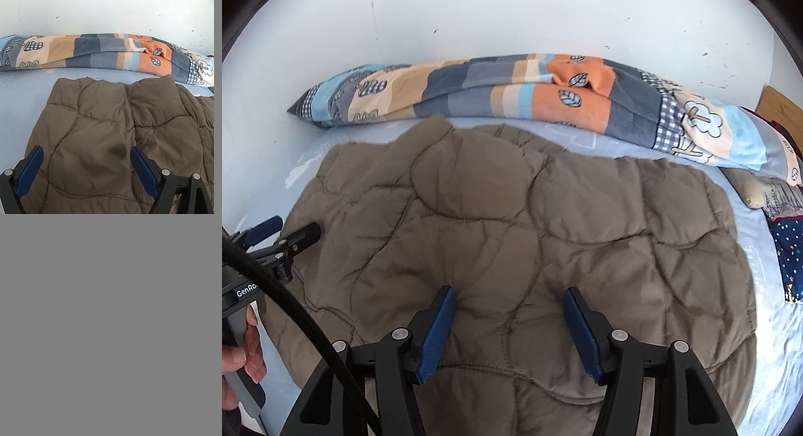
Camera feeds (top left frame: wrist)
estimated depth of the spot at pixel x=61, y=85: 17.3 centimetres
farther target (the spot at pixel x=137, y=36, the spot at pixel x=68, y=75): The spot at pixel x=137, y=36
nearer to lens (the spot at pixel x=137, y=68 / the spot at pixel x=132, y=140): The spot at pixel x=132, y=140
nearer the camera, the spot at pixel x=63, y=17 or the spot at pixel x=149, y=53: The spot at pixel x=149, y=53
